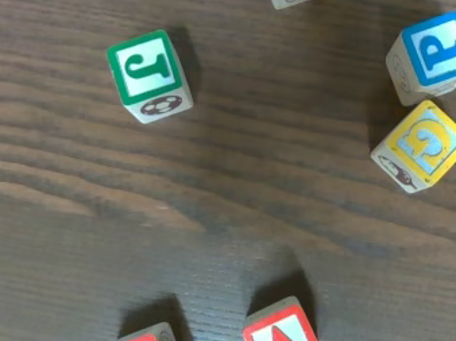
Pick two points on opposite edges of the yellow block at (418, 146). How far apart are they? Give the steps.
Real span ≈ 3.1 cm
Edges: (397, 126), (446, 172)
Span in the image = √((446 - 397)² + (172 - 126)²) = 67 px
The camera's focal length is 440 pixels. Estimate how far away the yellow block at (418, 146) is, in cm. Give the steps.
Distance from the camera = focal length × real span / span in the image = 440 × 3.1 / 67 = 20.4 cm
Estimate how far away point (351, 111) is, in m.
0.233
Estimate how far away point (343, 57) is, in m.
0.234
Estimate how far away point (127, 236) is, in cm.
23.3
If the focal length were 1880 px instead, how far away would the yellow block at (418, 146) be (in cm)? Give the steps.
Distance from the camera = focal length × real span / span in the image = 1880 × 3.1 / 67 = 87.0 cm
